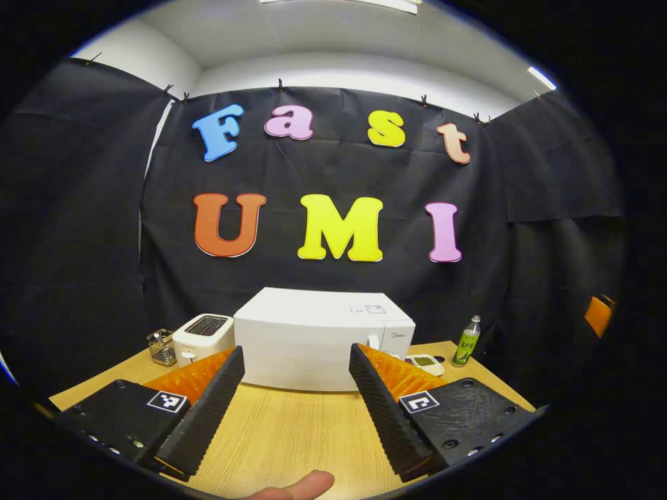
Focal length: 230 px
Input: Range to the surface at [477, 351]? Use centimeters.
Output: Approx. 70.0 centimeters
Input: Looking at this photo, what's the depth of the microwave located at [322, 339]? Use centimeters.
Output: Approx. 42.5 centimeters
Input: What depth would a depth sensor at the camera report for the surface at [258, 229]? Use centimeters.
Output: Approx. 84.4 centimeters
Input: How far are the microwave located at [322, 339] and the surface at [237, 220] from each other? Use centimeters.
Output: Approx. 64.9 centimeters
